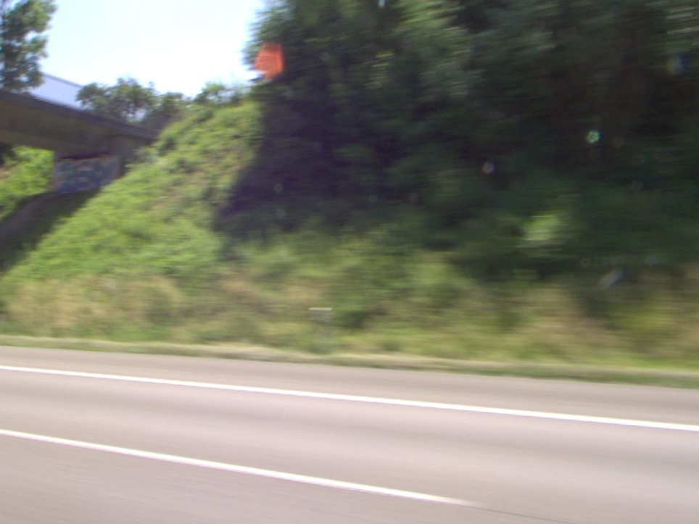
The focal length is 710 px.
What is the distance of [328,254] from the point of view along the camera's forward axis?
19291 millimetres

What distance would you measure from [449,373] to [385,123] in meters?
12.9

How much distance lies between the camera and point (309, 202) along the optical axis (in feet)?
74.3

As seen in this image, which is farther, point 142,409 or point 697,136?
point 697,136

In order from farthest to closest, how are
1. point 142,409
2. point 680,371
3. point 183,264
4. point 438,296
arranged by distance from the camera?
point 183,264 > point 438,296 > point 680,371 > point 142,409

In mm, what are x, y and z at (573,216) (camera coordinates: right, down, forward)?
(5203, -1029, 18188)

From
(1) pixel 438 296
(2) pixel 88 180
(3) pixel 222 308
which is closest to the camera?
(1) pixel 438 296

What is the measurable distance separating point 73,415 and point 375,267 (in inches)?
425

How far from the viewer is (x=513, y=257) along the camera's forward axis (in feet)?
57.7

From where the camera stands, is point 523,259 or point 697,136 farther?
point 697,136

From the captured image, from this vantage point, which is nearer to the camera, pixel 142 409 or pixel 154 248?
pixel 142 409

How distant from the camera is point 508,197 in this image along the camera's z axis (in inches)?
800

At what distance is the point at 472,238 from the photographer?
18.8 metres

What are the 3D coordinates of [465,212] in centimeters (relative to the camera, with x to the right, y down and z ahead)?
(298, -126, 1992)

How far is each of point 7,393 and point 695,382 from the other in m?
10.0

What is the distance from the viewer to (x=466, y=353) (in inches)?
581

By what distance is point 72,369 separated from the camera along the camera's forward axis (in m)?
11.9

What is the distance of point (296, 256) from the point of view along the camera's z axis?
19.5 meters

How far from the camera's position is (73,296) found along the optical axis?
20605mm

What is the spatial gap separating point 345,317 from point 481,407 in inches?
307

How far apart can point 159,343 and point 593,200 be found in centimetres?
1119

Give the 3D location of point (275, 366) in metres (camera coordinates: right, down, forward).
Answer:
(-1.39, 1.85, 13.10)

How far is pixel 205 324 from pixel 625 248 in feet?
31.9
